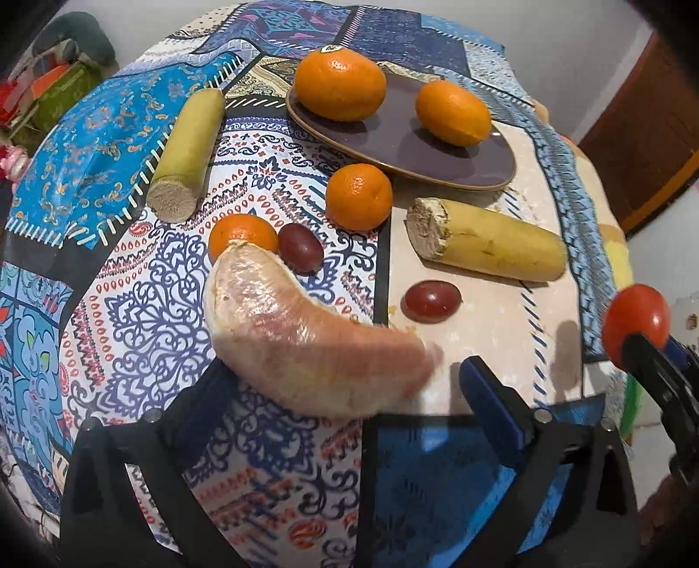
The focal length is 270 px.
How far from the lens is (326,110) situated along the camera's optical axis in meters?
0.153

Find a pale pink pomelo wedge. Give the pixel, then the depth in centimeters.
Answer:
(306,341), 10.0 centimeters

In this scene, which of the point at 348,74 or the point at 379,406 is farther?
the point at 348,74

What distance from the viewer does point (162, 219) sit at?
134mm

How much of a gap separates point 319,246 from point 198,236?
0.071 m

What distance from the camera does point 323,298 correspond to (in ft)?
0.413

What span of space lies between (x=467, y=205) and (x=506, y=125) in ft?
0.701

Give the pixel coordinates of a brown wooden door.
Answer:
(646, 143)

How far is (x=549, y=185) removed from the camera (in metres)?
0.201

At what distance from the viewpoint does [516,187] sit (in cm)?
18.8

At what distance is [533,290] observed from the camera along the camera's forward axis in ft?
0.503

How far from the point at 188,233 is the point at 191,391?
0.097 meters

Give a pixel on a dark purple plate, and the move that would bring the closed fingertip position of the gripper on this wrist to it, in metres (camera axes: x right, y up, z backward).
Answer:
(458, 162), offset (0.083, 0.126, -0.048)

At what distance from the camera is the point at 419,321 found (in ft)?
0.414

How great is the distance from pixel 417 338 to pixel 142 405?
13.4 cm

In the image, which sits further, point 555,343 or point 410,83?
point 410,83

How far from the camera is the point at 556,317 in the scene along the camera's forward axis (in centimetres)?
14.6

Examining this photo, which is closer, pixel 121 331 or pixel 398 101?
pixel 121 331

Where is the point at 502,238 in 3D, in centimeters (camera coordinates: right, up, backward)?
(8.1, 2.3, -12.5)

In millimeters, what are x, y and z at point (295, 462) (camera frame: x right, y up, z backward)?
(-22, -74, -91)
